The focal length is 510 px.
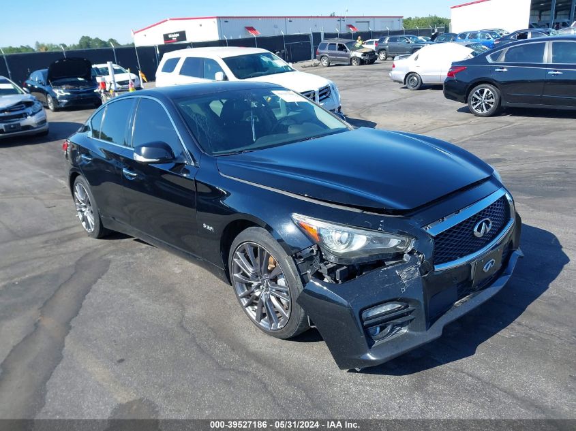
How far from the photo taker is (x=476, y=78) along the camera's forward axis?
38.1 feet

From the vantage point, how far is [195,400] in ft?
9.99

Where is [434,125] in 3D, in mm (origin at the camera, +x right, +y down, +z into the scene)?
(3325, -2041, 11500)

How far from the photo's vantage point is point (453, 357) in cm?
321

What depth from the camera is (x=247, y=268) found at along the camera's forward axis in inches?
142

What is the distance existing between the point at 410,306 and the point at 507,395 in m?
0.73

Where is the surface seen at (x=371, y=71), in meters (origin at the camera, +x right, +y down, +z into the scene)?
(4.53, -7.77, 27.38)

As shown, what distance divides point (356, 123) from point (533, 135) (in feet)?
13.1

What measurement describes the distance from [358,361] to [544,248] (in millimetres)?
2634

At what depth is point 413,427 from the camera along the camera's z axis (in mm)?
2676

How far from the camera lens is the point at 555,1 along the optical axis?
177 feet

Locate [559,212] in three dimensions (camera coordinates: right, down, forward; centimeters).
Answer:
(293, -4, 548)

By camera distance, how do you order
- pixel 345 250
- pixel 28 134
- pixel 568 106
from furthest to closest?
1. pixel 28 134
2. pixel 568 106
3. pixel 345 250

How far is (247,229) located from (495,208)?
5.62ft

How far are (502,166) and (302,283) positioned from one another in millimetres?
5585

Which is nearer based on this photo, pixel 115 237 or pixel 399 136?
pixel 399 136

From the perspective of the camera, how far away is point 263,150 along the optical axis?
13.3ft

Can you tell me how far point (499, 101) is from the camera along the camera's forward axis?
11453mm

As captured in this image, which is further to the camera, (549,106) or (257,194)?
(549,106)

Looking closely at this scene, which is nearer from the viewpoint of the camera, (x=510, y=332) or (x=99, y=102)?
(x=510, y=332)

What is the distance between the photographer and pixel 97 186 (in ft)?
17.8

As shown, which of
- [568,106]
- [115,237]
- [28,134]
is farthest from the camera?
[28,134]

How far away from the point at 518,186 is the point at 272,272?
14.5ft
